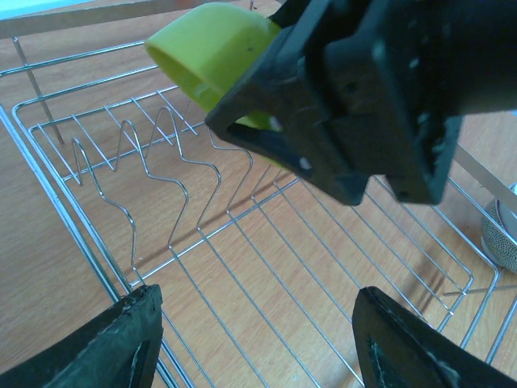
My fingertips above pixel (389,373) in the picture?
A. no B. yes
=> B. yes
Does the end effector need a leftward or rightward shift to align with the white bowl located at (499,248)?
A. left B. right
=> B. right
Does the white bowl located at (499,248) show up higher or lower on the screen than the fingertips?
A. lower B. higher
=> B. higher
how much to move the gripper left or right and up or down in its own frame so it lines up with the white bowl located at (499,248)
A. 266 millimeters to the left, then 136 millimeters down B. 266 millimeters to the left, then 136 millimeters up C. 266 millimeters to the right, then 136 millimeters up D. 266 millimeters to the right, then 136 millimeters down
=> D. 266 millimeters to the right, then 136 millimeters down
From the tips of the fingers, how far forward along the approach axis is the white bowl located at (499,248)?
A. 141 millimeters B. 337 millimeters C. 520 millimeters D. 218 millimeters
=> D. 218 millimeters
